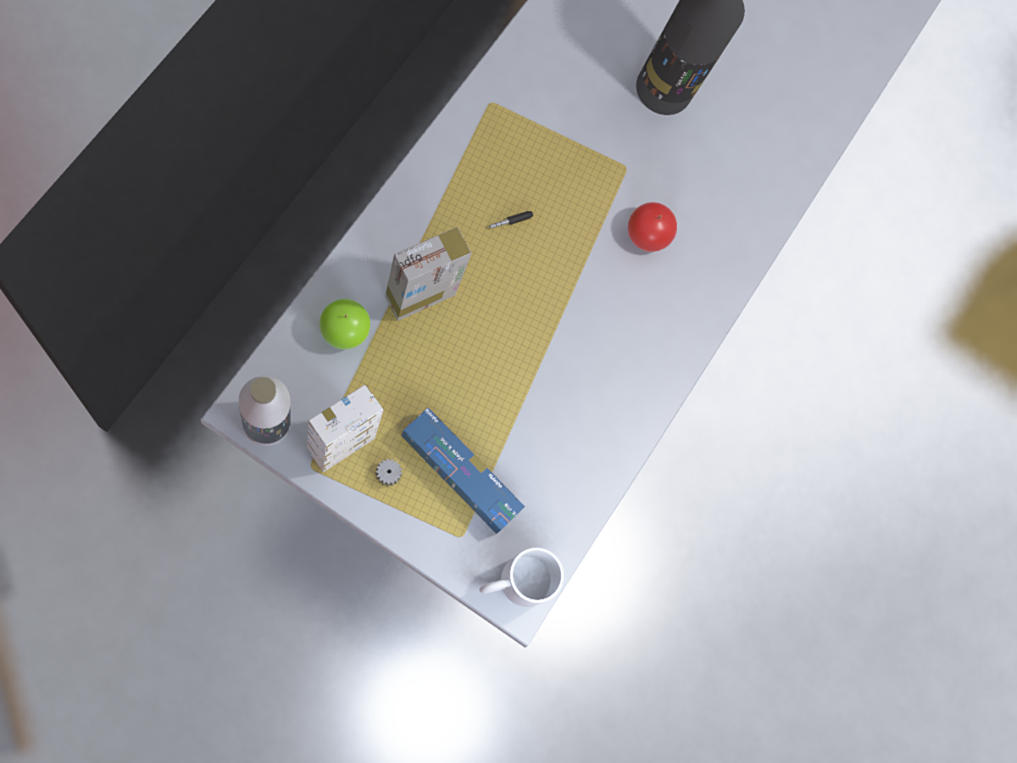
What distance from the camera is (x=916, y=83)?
298.5cm

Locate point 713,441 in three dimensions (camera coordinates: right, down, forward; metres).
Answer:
(0.437, 0.128, 2.681)

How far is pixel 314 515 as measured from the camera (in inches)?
98.64

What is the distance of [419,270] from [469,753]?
4.006ft

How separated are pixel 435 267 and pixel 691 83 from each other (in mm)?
497

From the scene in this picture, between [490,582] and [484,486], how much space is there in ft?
0.426

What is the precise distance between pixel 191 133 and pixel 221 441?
0.811m

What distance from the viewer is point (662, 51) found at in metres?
1.758

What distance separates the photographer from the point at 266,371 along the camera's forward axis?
66.54 inches

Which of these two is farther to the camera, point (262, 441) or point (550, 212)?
point (550, 212)

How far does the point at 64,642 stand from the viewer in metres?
2.372

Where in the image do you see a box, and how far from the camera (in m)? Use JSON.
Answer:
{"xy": [343, 427], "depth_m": 1.508}

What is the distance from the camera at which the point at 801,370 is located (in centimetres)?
275.4

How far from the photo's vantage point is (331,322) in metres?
1.661

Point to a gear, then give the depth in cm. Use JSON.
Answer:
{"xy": [391, 469], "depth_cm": 166.3}

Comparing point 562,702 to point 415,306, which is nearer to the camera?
point 415,306

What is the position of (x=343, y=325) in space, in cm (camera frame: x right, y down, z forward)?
(-21.8, -7.4, 166.0)

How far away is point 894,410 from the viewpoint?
2.767 meters

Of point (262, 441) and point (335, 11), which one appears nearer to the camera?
point (262, 441)
